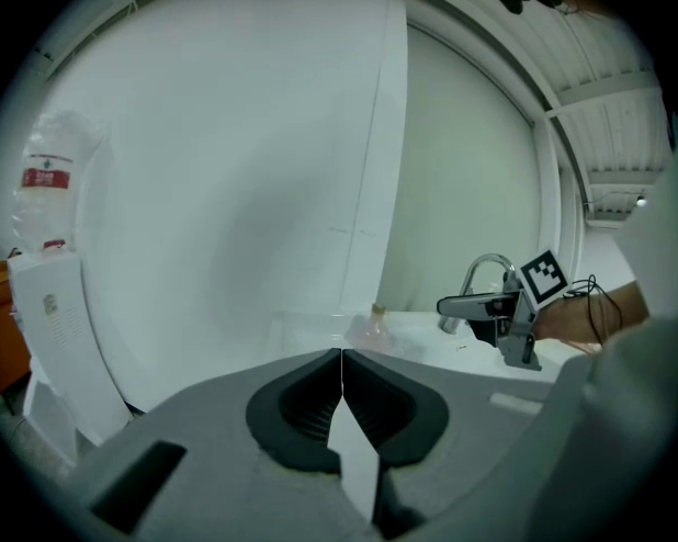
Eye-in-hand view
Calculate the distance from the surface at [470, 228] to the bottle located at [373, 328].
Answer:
approx. 27.6 inches
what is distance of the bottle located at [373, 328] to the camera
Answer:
approx. 13.4 inches
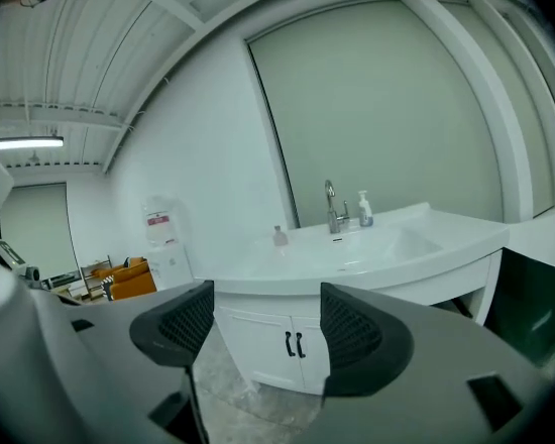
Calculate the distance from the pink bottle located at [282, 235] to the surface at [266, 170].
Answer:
approx. 15.7 inches
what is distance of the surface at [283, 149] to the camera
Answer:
approx. 38.5 inches
